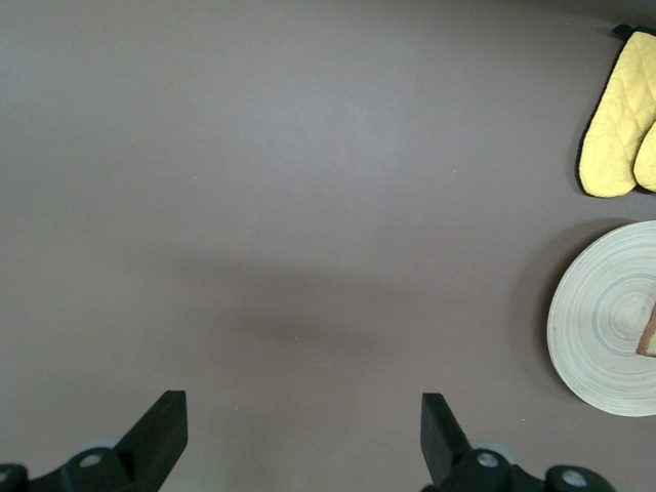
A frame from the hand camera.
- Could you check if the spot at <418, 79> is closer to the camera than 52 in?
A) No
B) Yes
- B
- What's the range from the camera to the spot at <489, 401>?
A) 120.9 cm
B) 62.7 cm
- B
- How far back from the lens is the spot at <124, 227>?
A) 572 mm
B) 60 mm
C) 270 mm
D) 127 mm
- A
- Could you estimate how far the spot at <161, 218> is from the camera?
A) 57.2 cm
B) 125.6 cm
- A
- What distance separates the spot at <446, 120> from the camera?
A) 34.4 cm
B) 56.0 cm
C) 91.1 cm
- B
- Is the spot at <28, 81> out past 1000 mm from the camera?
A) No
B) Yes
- A
